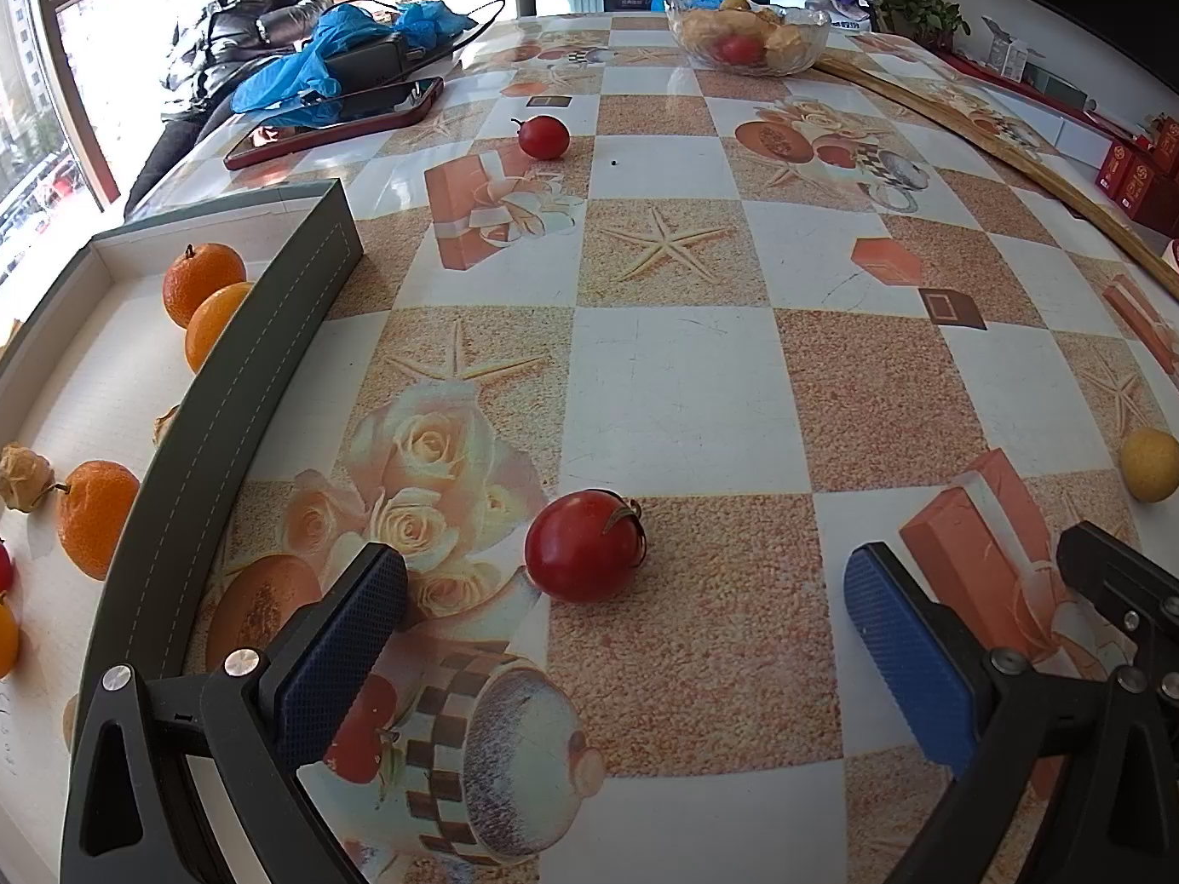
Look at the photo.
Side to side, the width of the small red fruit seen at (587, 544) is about 2.4 cm.
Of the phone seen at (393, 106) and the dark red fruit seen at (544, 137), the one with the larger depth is the phone.
